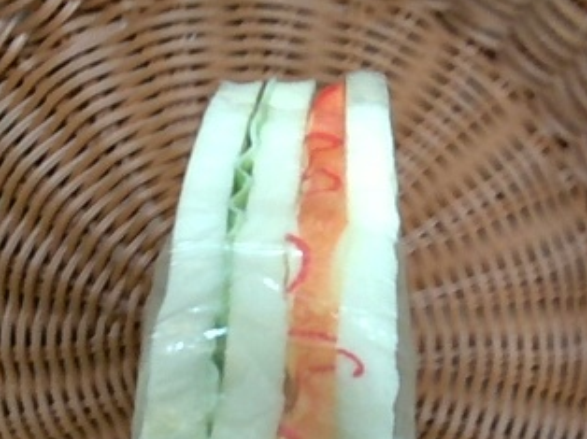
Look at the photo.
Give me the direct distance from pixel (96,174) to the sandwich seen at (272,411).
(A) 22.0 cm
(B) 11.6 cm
(B)
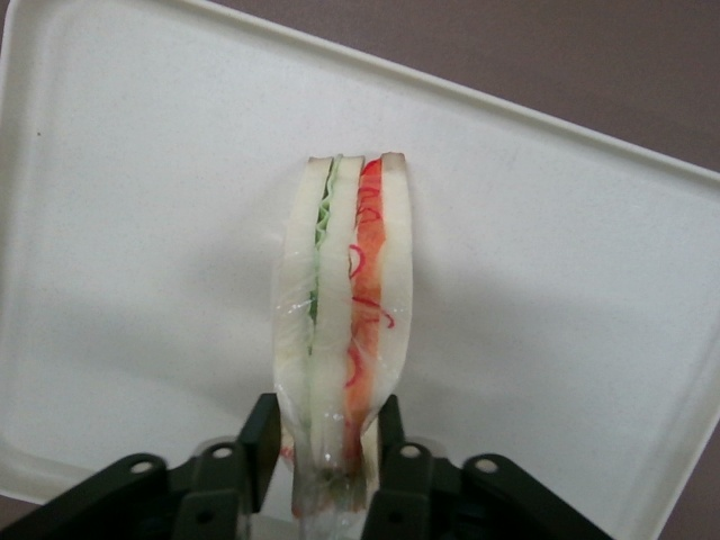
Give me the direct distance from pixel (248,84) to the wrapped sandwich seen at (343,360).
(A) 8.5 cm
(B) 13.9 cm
(B)
